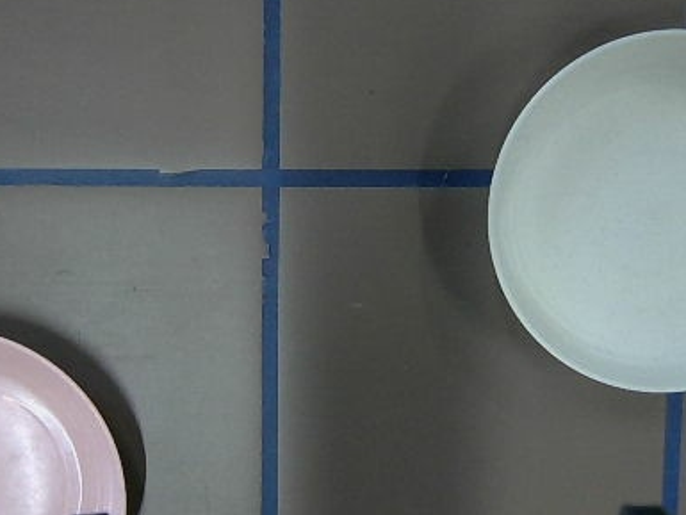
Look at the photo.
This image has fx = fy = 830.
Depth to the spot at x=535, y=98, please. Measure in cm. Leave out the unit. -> 44.8
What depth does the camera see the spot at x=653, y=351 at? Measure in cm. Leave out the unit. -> 49.1
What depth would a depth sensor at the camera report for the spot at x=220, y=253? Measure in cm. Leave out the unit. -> 47.8
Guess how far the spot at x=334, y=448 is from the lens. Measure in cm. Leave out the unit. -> 49.7
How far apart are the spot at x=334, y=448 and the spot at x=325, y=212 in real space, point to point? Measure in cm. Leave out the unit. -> 14.1
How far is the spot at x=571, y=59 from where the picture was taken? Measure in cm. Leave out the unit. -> 47.8
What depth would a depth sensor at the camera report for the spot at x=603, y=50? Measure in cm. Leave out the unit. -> 45.1
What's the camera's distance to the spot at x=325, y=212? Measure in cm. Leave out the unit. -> 47.9
